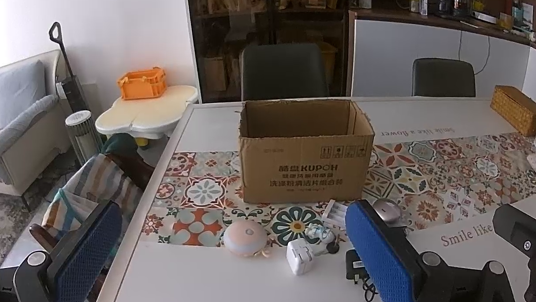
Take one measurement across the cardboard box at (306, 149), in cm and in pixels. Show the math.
Physical size: about 20.3 cm
Edges: (305, 100), (308, 202)
Apparent size = sqrt((308 - 305)^2 + (202 - 100)^2) = 102 px
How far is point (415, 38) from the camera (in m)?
1.135
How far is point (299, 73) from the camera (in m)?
1.168
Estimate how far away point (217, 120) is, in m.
0.828
